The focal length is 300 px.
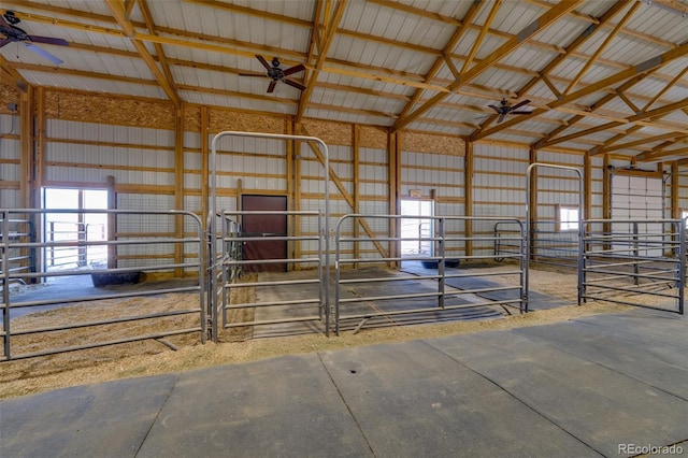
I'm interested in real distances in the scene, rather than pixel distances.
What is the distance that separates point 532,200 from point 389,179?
5440 millimetres

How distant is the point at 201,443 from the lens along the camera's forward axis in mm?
1423

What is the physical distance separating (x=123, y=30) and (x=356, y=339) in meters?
5.69

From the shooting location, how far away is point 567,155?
1098 cm

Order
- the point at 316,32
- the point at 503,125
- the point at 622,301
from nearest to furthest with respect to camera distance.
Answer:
the point at 622,301
the point at 316,32
the point at 503,125

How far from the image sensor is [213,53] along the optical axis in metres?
6.12

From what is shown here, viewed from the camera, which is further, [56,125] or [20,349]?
[56,125]

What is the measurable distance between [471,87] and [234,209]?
22.1ft

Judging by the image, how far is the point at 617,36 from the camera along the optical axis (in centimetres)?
636

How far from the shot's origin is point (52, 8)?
486 cm

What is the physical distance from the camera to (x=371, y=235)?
27.8 feet

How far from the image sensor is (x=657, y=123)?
28.2 feet

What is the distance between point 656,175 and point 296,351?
16.9 meters

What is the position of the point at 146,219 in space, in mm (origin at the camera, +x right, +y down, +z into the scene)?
(-4632, -215, 6934)

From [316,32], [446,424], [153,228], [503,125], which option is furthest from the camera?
[503,125]

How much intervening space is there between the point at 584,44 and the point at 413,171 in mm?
4711

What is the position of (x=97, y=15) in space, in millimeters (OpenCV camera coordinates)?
(-4262, -3686, 5102)

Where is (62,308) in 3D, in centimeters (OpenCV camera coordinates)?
(-386, 109, 406)

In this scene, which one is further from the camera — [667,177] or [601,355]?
[667,177]

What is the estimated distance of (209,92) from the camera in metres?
6.98

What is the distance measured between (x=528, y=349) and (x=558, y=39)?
7.21 metres

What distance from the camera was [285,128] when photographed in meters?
7.99
